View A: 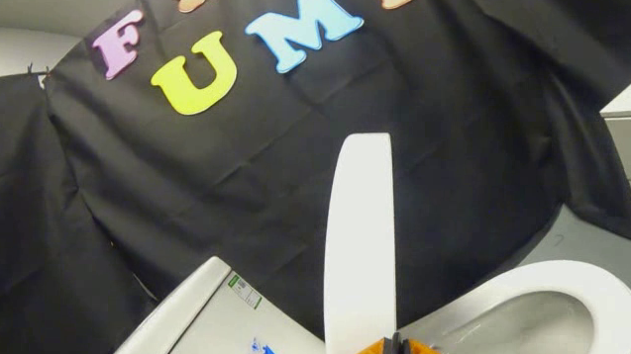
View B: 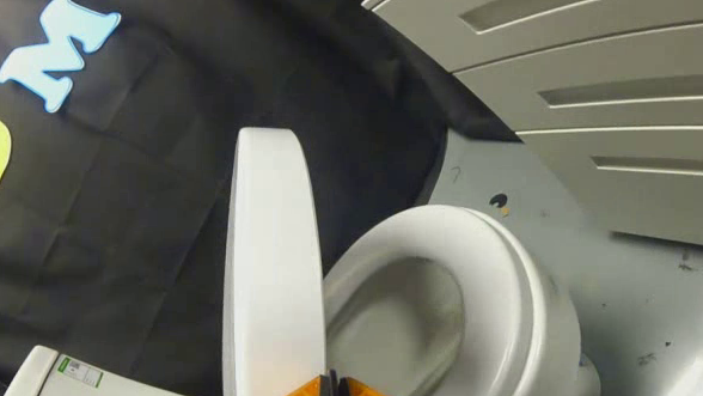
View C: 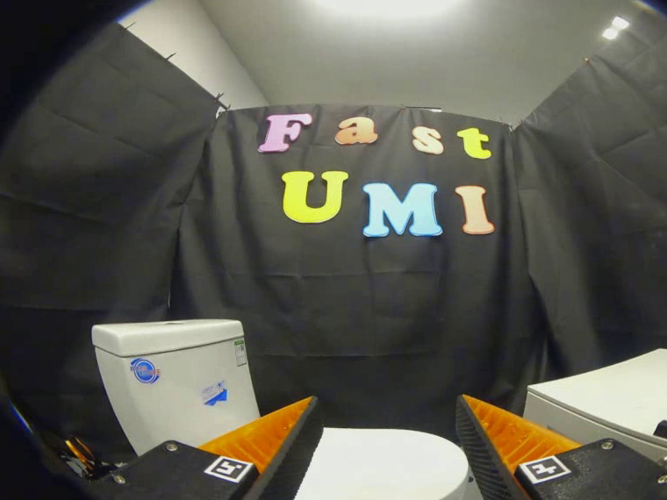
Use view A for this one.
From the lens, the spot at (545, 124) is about ninety-nine centimetres away.
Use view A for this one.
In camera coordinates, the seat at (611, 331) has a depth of nineteen centimetres.
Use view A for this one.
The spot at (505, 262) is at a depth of one hundred two centimetres.
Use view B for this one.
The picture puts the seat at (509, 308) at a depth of twenty-four centimetres.
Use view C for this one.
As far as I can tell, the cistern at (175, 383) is thirty-eight centimetres from the camera.
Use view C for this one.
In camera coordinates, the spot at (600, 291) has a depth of sixty-eight centimetres.
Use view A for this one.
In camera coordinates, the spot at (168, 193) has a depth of one hundred seven centimetres.
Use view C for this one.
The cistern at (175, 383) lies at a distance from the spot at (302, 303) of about eighty-one centimetres.
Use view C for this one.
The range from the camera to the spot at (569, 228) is ninety-one centimetres.
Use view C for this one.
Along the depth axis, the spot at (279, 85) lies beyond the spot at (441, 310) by one hundred twenty-six centimetres.
